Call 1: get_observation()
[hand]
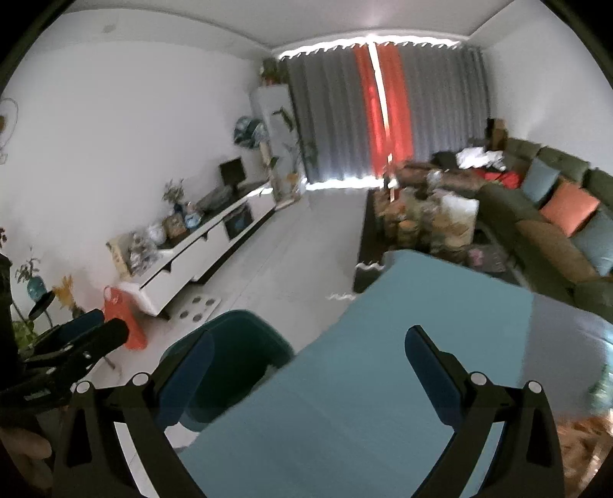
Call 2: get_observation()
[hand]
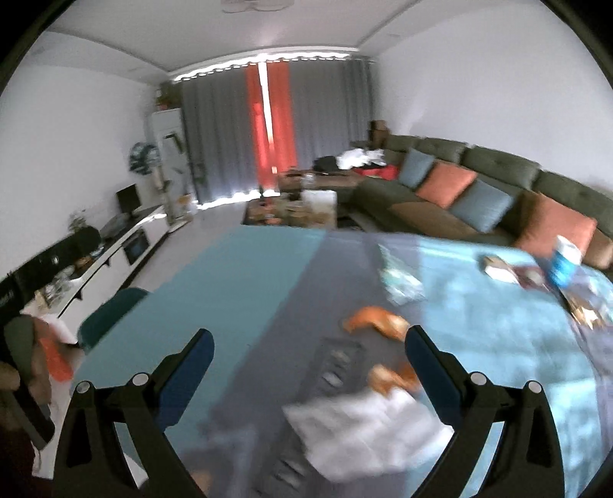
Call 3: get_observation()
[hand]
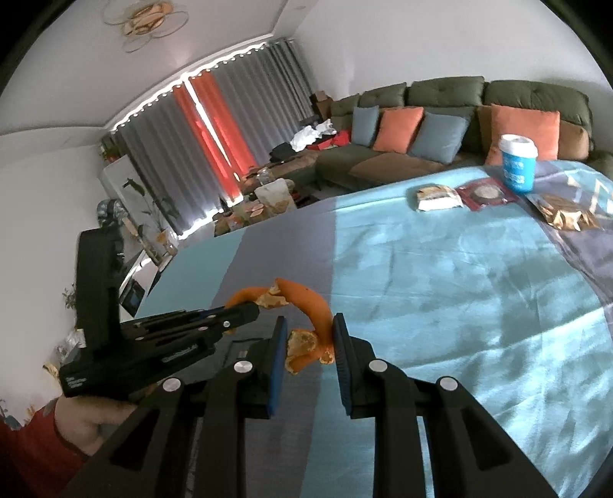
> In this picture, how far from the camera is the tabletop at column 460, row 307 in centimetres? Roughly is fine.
16 cm
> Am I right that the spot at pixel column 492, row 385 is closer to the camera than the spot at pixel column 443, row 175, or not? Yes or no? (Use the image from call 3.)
Yes
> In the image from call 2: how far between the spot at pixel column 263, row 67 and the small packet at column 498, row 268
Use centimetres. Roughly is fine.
393 cm
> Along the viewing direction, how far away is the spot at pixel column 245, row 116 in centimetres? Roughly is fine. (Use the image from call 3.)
297 cm
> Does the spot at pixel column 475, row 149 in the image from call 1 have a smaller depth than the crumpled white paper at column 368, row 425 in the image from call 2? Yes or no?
No
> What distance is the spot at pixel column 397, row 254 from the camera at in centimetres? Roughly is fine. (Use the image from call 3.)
23 cm
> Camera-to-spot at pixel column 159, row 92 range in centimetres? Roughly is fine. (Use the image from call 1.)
135 cm
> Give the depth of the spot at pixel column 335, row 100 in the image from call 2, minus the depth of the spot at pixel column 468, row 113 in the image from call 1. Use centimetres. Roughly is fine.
74 cm
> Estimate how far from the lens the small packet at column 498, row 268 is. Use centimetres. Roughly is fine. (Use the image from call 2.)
28 cm
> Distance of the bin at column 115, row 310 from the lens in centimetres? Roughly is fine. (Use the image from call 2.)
40 cm
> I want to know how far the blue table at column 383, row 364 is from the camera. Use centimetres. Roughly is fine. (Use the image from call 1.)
21 cm
